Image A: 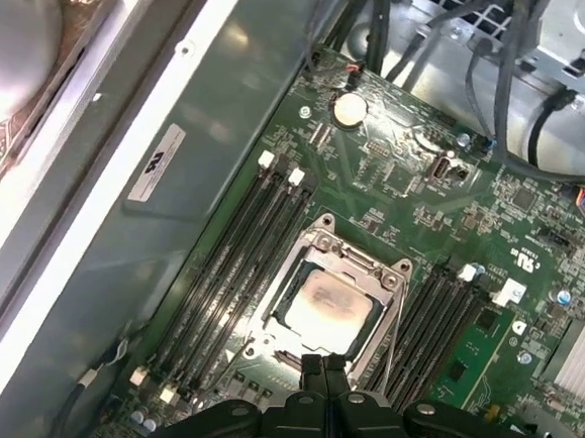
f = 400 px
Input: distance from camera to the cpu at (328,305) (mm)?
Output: 239 mm.
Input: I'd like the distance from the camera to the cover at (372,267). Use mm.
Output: 242 mm.
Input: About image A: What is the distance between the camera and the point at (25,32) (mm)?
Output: 251 mm.
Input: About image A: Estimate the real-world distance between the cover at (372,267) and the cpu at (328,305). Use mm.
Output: 36 mm.
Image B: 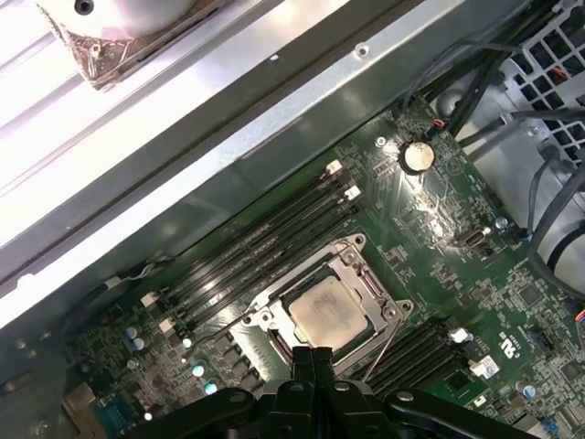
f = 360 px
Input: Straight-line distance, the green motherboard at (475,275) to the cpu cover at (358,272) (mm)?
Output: 82 mm.
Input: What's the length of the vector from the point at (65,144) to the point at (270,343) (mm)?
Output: 217 mm.
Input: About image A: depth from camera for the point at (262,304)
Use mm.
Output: 247 mm.
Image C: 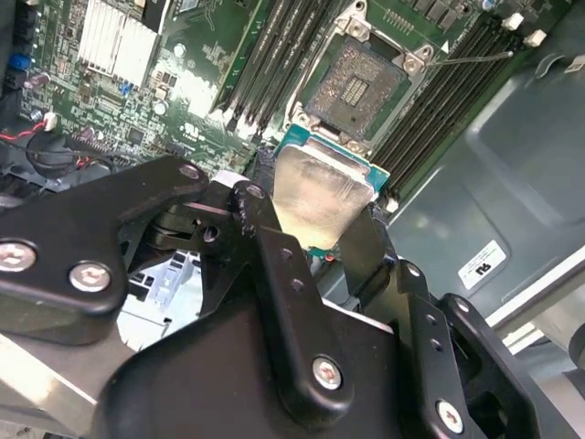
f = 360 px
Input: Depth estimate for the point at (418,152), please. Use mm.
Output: 290 mm.
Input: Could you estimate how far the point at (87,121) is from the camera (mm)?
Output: 280 mm.
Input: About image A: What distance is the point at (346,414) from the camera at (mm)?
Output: 104 mm.
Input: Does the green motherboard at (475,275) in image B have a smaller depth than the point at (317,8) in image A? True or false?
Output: False.
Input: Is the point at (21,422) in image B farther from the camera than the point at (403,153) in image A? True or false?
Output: False.
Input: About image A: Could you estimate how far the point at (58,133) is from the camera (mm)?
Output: 280 mm.
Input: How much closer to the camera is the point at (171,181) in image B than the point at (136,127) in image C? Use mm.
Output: 181 mm.
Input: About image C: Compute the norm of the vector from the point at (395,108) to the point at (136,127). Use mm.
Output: 199 mm.
